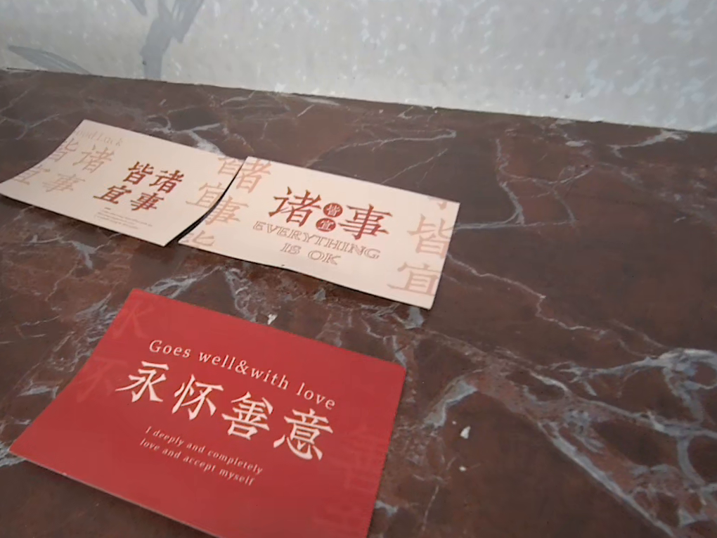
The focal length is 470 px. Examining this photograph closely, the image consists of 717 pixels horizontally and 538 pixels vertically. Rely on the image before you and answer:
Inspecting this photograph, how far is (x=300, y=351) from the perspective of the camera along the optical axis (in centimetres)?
21.9

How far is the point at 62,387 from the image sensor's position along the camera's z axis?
196 millimetres

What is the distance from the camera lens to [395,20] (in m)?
0.414

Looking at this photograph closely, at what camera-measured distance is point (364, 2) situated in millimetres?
410

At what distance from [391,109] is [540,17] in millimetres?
124

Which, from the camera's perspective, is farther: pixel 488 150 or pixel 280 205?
pixel 488 150

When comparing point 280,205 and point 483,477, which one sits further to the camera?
point 280,205

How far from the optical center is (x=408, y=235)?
29.0cm

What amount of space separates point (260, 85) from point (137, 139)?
0.154m

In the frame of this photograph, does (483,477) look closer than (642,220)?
Yes

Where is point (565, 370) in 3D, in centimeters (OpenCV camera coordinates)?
(9.2, 4.4, 22.8)

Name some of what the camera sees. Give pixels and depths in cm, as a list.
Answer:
- red postcard (216, 431): 18.8 cm

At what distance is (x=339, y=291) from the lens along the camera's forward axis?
254 millimetres

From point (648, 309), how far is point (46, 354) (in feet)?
0.982

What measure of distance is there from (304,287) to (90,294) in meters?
0.116

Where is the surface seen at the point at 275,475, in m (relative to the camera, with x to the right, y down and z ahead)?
(-0.033, 0.075, 0.176)

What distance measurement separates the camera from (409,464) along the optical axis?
0.188 metres

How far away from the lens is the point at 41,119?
0.369 metres
